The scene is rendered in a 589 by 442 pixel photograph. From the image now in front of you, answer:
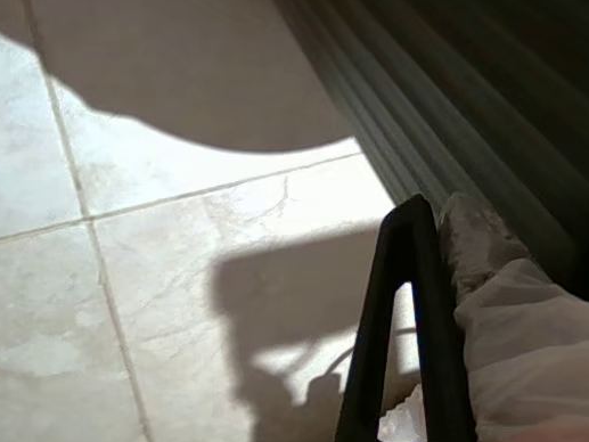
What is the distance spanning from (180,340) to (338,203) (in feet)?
0.449

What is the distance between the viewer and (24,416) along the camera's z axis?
477mm

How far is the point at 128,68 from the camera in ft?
1.267

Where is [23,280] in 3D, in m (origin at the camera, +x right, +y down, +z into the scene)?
(-0.149, 0.034, 0.427)

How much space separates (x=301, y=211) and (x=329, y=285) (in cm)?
6.9

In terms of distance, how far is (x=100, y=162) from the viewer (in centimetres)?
40.7

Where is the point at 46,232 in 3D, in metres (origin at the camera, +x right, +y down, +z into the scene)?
(-0.133, 0.007, 0.417)

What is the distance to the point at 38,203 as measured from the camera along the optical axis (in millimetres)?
406

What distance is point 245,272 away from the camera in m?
0.482

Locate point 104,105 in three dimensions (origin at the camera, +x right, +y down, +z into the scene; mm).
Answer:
(-95, -59, 392)

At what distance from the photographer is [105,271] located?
0.444 metres

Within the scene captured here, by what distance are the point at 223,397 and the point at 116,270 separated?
0.141 meters

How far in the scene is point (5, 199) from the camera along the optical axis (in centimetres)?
39.9

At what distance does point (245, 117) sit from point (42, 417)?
0.765ft

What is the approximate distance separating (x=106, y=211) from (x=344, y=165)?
0.477 ft

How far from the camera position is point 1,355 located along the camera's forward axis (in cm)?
44.8

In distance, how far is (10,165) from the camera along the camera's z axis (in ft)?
1.283
